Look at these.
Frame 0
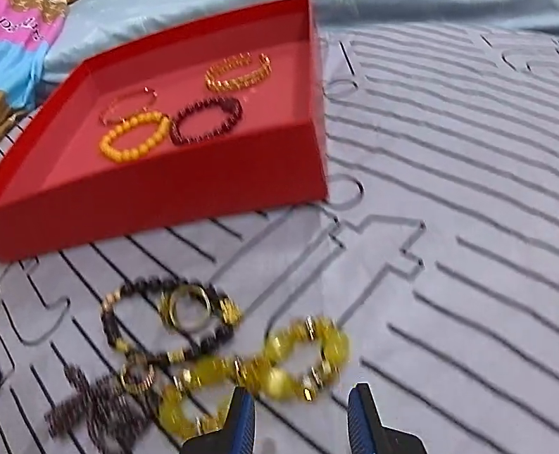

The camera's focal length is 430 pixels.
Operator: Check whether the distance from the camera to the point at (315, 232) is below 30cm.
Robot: yes
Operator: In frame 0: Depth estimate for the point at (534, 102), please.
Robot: 25.5cm
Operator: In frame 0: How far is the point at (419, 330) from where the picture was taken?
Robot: 16.5cm
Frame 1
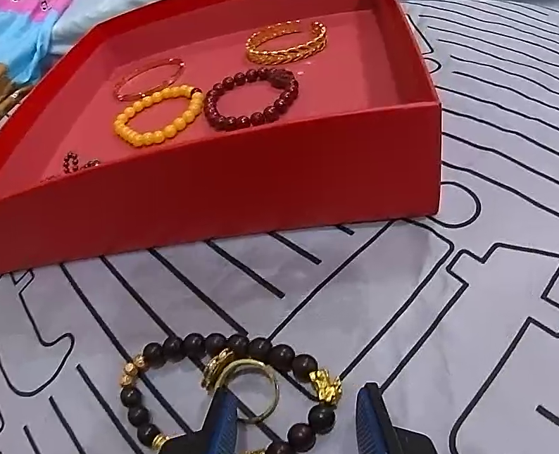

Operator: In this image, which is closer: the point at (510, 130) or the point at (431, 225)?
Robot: the point at (431, 225)
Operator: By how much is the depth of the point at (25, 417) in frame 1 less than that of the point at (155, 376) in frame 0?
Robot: 3.5cm
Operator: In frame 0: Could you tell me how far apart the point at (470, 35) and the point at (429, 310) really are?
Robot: 29.8cm
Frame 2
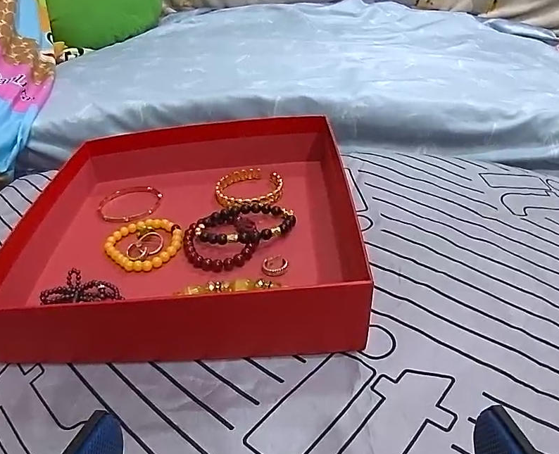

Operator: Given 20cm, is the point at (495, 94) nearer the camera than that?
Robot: no
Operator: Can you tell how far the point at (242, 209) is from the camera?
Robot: 34.0cm
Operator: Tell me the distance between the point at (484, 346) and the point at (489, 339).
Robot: 0.6cm
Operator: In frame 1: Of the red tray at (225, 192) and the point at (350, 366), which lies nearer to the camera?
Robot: the point at (350, 366)
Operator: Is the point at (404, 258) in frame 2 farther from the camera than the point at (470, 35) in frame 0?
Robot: no
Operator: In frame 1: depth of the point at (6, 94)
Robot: 44.8cm
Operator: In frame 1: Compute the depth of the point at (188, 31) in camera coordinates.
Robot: 34.1cm
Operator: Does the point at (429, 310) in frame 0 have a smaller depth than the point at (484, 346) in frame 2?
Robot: yes
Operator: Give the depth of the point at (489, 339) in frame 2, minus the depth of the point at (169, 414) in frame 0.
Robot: 6.3cm
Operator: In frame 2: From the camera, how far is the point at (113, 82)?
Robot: 64.4cm
